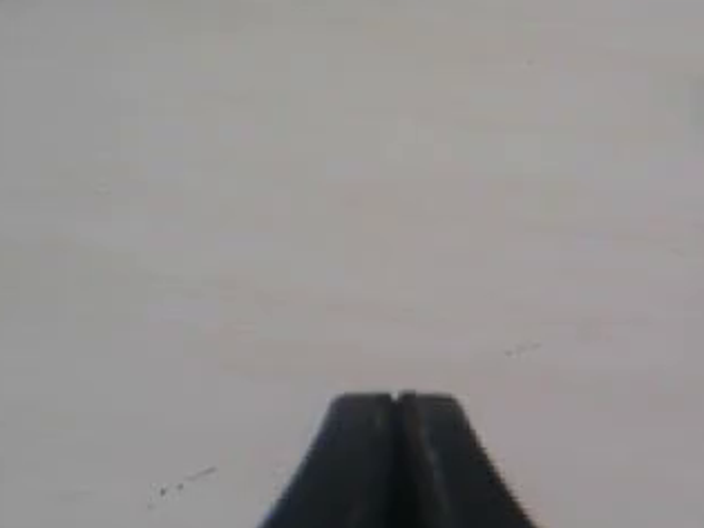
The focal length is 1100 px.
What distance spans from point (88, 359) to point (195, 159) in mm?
122

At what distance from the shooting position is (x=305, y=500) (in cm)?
9.4

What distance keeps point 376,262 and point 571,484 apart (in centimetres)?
12.0

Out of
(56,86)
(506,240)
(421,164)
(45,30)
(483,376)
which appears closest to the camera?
(483,376)

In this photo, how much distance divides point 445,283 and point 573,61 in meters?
0.183

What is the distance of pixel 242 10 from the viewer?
583 mm

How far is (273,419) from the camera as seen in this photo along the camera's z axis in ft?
1.179

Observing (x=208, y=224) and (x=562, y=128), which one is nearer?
(x=208, y=224)

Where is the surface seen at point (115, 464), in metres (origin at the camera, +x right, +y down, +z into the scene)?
(-0.072, 0.061, 0.346)

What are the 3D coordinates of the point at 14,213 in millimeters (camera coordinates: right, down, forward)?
(-134, -20, 444)

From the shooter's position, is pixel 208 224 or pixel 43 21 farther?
pixel 43 21

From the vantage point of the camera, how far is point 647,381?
37.1cm

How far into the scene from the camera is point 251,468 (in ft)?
1.128

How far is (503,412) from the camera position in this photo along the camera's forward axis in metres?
0.360

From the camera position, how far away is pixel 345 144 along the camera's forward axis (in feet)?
1.580

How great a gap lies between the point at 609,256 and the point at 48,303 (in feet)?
0.687

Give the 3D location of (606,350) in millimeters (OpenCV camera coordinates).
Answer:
(89, 30, 382)

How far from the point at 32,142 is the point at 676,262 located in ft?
0.905

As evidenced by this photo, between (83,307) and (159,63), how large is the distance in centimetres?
17.7

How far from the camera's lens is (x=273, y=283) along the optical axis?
410 mm

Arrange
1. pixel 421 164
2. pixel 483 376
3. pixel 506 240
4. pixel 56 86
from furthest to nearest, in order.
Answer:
1. pixel 56 86
2. pixel 421 164
3. pixel 506 240
4. pixel 483 376

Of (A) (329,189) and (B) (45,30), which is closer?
(A) (329,189)

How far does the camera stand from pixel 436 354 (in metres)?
0.381
